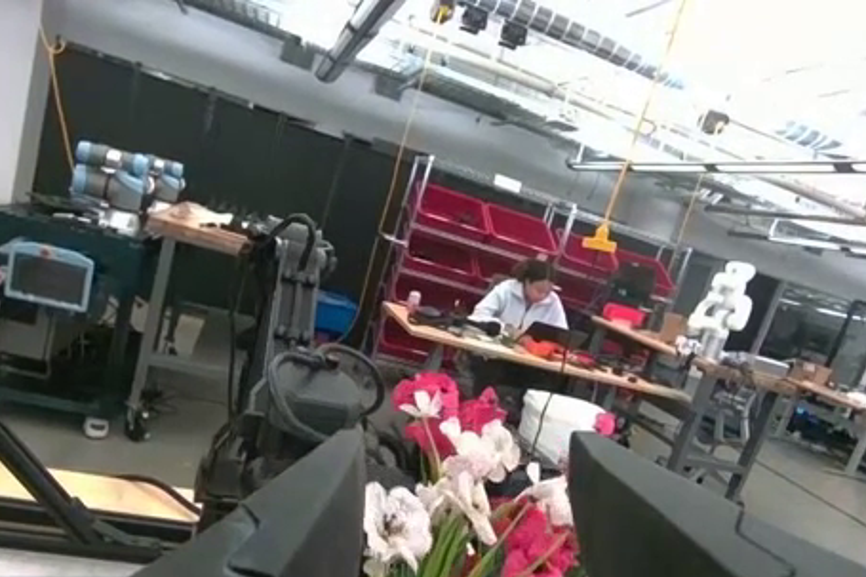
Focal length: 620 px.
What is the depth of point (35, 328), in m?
2.551
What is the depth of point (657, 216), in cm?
511.3
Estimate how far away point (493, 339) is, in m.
3.500
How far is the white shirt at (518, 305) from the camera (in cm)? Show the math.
Actual span ~ 51.9 cm
Edge pixels: (484, 296), (567, 318)
Apparent span = sqrt((567 - 484)**2 + (318 - 296)**2) = 86 px
Depth = focal length * actual span / apparent span = 620 * 51.9 / 86 = 374.2 cm
